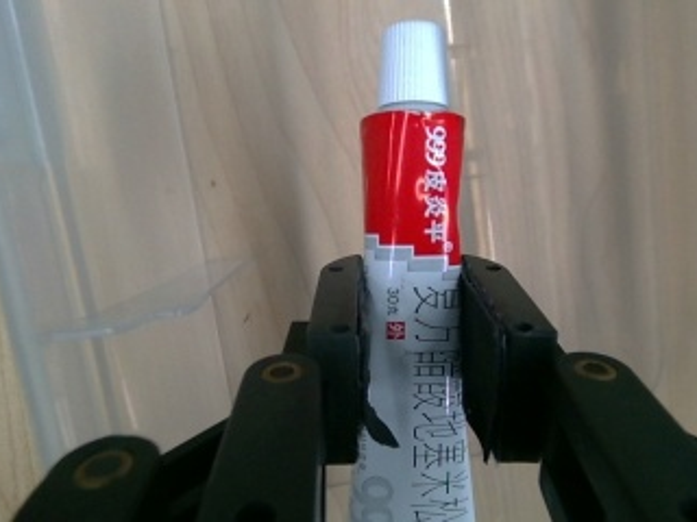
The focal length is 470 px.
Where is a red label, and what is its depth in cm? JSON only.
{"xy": [412, 140], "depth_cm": 9.3}
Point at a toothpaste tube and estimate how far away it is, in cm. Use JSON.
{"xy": [412, 477], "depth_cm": 9.4}
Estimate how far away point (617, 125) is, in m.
0.18
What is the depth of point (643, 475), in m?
0.05
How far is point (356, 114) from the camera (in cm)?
16.7
